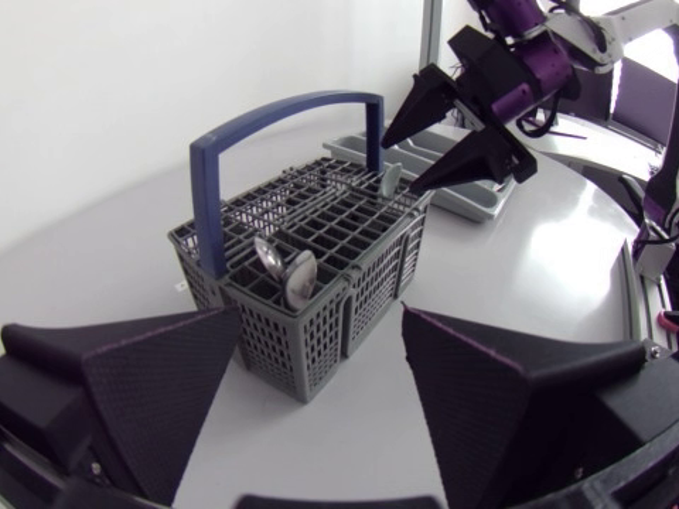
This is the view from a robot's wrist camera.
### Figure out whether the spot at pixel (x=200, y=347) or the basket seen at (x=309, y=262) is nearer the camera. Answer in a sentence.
Of the basket seen at (x=309, y=262) and the spot at pixel (x=200, y=347), the one in front from the camera's view is the spot at pixel (x=200, y=347).

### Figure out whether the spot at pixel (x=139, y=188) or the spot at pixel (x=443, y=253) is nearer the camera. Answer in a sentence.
Of the spot at pixel (x=443, y=253) and the spot at pixel (x=139, y=188), the one in front from the camera's view is the spot at pixel (x=443, y=253).

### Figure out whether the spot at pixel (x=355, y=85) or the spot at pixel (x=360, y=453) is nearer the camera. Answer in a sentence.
Of the spot at pixel (x=360, y=453) and the spot at pixel (x=355, y=85), the one in front from the camera's view is the spot at pixel (x=360, y=453).

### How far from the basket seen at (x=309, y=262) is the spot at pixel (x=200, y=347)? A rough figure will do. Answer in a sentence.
Going straight from the spot at pixel (x=200, y=347) to the basket seen at (x=309, y=262) covers 108 millimeters.

